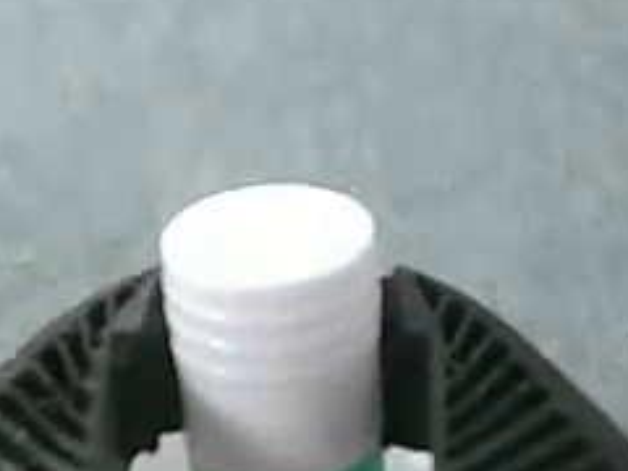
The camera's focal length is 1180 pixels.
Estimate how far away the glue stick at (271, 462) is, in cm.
12.1
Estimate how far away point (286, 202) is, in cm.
12.4
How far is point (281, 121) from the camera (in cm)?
48.0
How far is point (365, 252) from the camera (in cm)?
11.6
